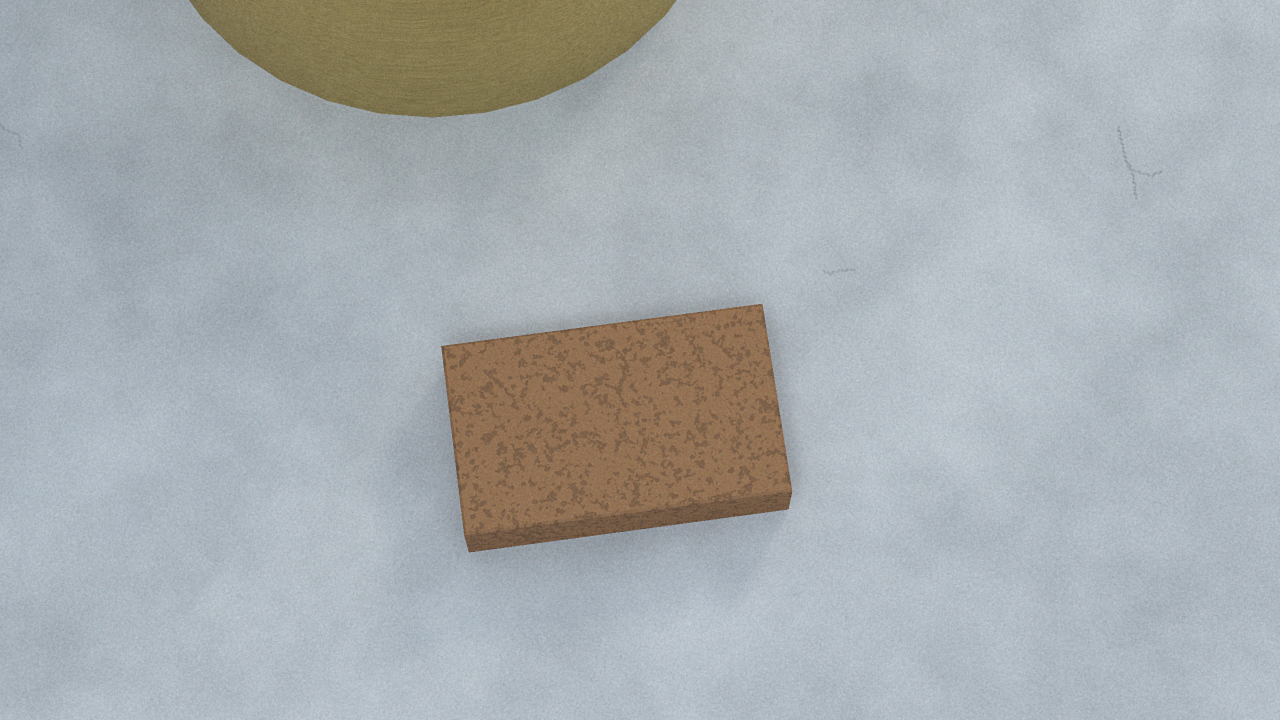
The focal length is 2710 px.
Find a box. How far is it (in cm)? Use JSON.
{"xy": [616, 428], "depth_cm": 80.7}
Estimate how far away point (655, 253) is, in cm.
84.8
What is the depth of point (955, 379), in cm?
83.6
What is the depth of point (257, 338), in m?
0.840
